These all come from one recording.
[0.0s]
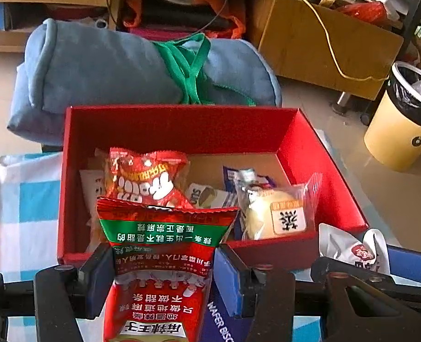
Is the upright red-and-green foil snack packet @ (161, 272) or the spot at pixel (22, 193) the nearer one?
The upright red-and-green foil snack packet @ (161, 272), it seems.
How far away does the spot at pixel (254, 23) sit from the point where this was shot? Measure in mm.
It's about 949 millimeters away.
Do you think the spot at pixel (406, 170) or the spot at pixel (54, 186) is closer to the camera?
I'd say the spot at pixel (54, 186).
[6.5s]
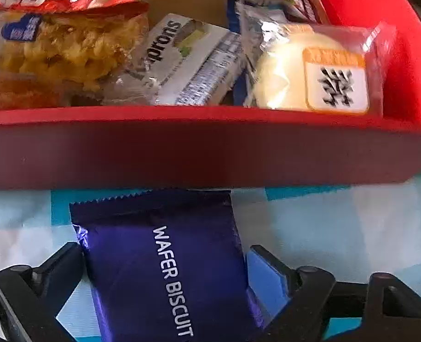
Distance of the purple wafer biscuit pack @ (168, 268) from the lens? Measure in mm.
It's 138 millimeters away.
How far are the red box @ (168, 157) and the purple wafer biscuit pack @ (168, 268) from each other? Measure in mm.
roughly 46 millimeters
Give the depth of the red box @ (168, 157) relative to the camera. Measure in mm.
138 millimeters, roughly.
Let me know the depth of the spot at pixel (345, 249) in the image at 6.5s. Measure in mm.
Looks like 180 millimeters.
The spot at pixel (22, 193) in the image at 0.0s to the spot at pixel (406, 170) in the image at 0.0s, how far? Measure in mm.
That's roughly 1134 millimeters.
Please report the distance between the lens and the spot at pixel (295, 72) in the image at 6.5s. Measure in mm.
Its depth is about 155 millimeters.
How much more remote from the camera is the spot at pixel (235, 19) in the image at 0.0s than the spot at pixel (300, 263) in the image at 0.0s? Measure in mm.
Roughly 563 millimeters farther from the camera.
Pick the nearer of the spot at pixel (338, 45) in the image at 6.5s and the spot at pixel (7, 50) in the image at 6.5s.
That's the spot at pixel (7, 50) in the image at 6.5s.
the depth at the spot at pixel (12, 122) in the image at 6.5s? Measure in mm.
Close to 102 millimeters.
